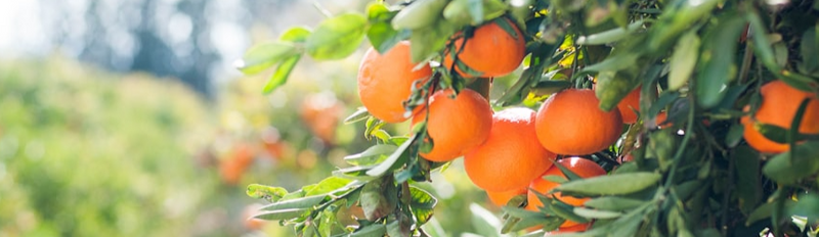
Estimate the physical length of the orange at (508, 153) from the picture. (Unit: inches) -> 2.8 inches end to end.
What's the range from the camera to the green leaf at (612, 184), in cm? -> About 82.3 centimeters from the camera.
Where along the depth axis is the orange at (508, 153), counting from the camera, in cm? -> It's about 94.7 centimeters away.
